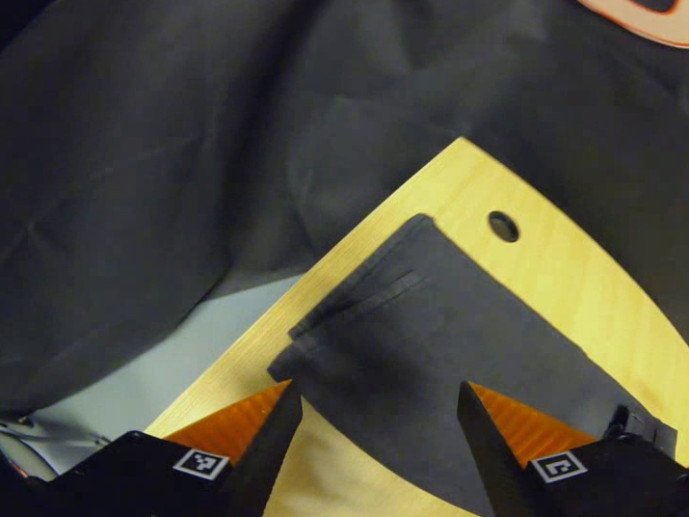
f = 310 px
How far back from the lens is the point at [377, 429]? 0.232 m.
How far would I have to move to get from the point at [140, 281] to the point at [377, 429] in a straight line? 0.684 m.
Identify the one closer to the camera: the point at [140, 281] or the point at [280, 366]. The point at [280, 366].
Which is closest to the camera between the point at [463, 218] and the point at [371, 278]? The point at [371, 278].
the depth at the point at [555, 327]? 0.312 m.
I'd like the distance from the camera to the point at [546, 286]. 0.340 m.
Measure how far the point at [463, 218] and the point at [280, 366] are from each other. 0.295 m.
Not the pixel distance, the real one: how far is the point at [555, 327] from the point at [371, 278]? 0.249 m.
